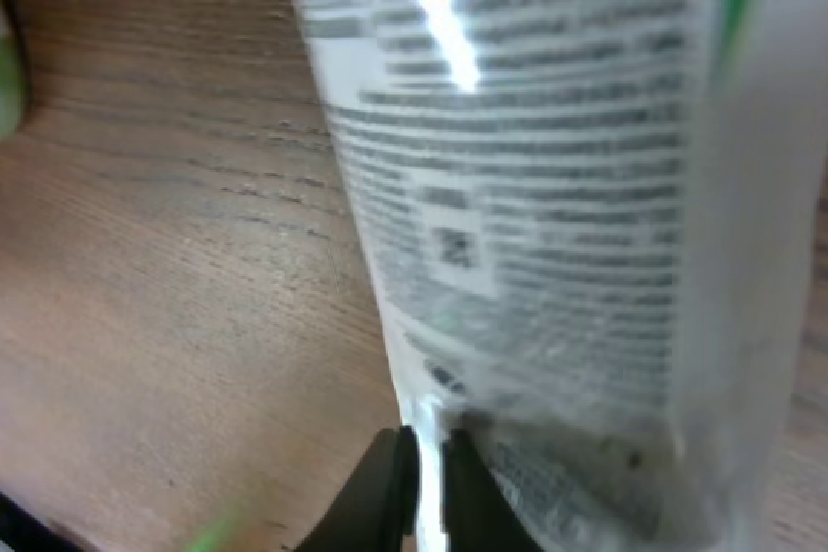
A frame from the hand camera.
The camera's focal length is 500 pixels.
The white tube near (584, 140) is positioned to the gripper's right.
On the wrist cam picture, the white tube near (584, 140) is away from where the fingers aim, vertically, by 6.0 centimeters up.
